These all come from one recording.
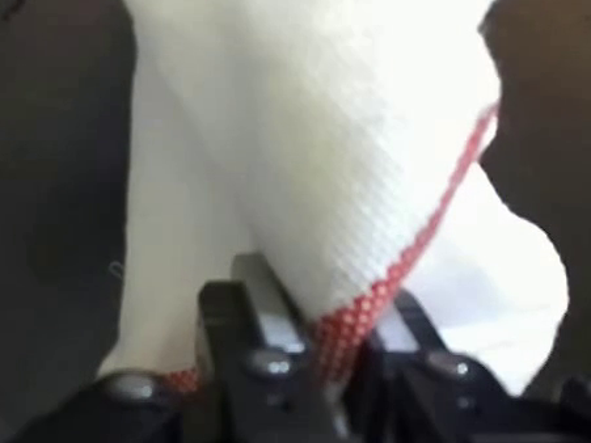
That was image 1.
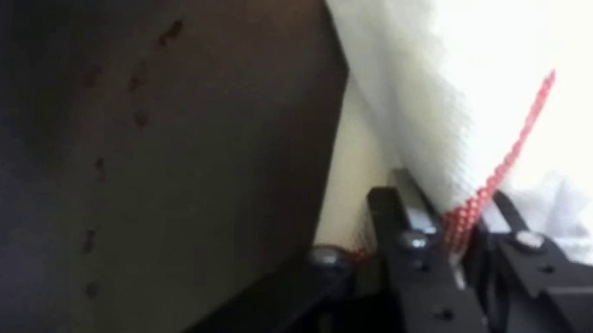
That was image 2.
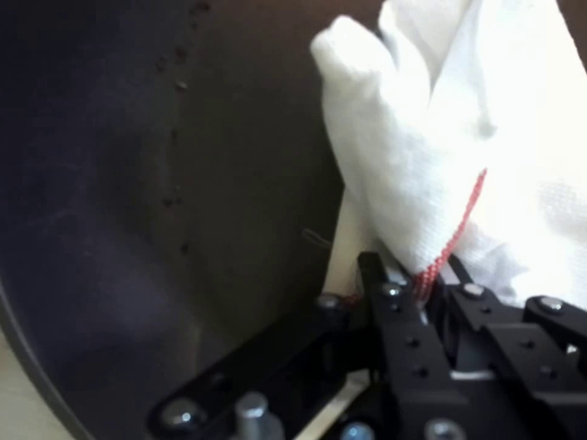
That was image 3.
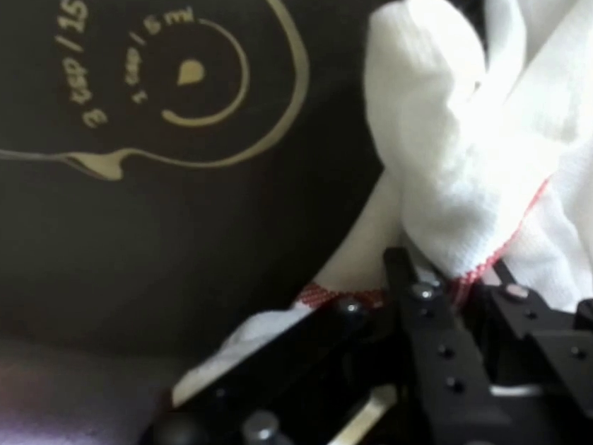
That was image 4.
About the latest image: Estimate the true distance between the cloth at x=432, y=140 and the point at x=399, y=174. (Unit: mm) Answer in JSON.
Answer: {"value_mm": 16}
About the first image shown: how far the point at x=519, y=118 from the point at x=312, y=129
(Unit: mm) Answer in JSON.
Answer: {"value_mm": 170}
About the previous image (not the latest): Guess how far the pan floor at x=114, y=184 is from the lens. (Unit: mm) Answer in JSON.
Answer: {"value_mm": 162}
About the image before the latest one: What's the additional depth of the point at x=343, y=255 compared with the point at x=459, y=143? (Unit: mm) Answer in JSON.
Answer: {"value_mm": 33}
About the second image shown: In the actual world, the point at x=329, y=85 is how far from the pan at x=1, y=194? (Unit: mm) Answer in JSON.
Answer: {"value_mm": 98}
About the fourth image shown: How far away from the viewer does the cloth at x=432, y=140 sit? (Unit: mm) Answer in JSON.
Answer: {"value_mm": 135}
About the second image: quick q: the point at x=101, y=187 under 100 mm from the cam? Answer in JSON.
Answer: {"value": false}
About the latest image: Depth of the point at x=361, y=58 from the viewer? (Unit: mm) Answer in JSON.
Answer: {"value_mm": 132}
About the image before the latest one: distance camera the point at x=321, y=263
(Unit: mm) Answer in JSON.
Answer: {"value_mm": 183}
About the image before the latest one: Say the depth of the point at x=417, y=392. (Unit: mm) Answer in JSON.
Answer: {"value_mm": 80}
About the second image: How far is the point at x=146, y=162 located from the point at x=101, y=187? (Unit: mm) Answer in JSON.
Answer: {"value_mm": 16}
